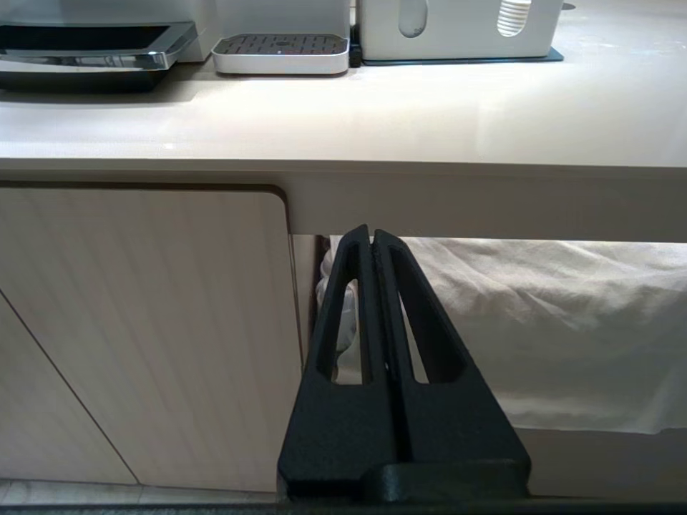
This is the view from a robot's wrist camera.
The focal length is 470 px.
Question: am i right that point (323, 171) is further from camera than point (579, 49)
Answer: No.

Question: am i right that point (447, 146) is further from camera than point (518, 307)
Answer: No.

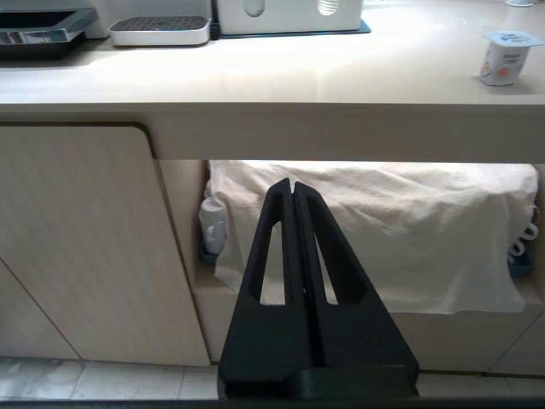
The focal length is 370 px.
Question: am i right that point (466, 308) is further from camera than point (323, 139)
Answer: Yes.

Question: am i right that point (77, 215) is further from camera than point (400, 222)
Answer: No.

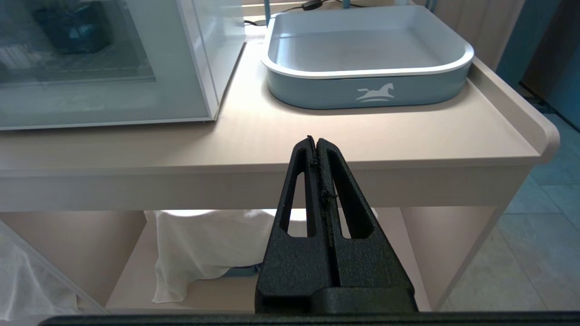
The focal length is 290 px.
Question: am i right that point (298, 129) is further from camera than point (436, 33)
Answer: No.

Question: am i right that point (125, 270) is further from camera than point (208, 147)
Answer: Yes.

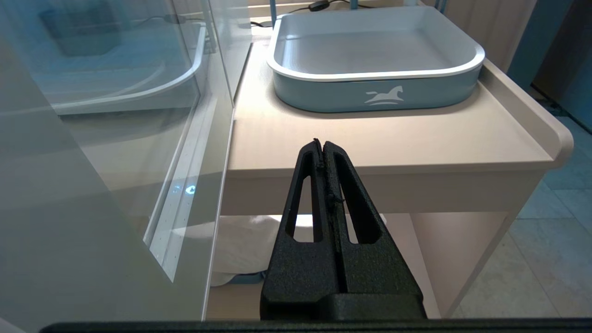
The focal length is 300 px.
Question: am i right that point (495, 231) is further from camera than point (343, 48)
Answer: No.

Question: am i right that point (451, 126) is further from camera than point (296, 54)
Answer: No.

